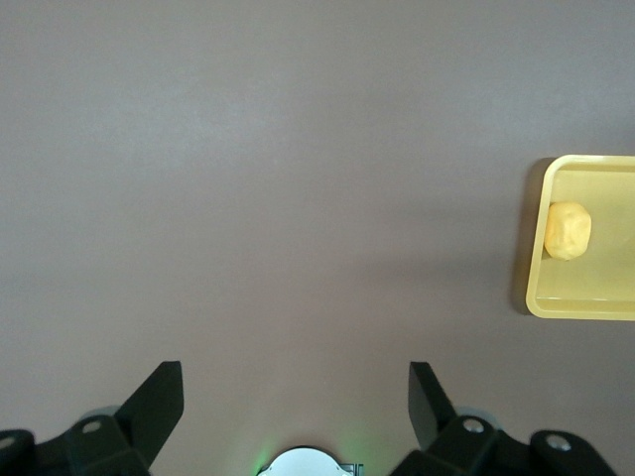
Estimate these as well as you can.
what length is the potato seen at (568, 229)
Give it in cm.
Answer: Approx. 8.9 centimeters.
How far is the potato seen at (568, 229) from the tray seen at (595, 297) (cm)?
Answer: Approx. 16.1 centimeters.
